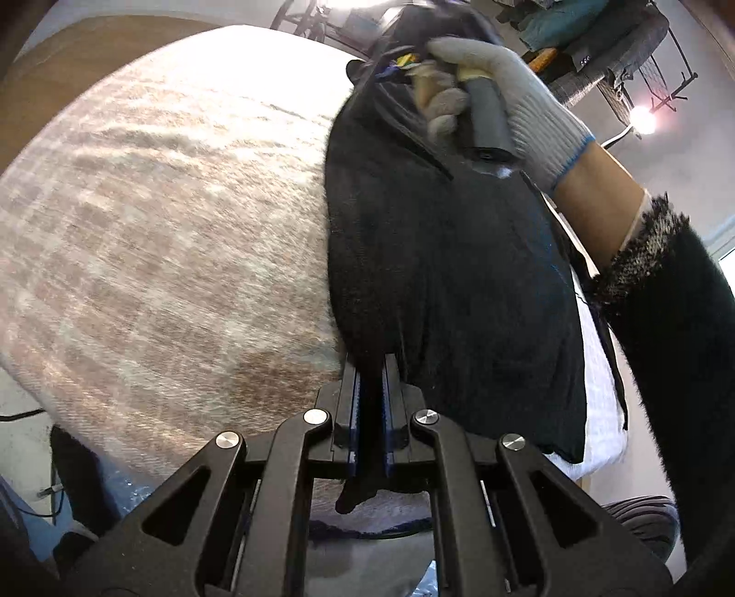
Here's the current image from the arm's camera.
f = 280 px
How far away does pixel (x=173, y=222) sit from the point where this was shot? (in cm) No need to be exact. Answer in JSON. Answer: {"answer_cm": 15}
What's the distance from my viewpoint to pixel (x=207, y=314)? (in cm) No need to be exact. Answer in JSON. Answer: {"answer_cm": 14}
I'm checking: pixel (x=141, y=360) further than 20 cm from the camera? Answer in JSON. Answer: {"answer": false}
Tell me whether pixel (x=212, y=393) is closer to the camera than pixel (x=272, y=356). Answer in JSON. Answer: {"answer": true}
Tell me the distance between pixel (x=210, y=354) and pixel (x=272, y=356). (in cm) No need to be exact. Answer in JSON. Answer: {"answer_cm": 4}
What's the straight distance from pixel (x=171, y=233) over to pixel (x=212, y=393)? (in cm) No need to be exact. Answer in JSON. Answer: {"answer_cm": 11}
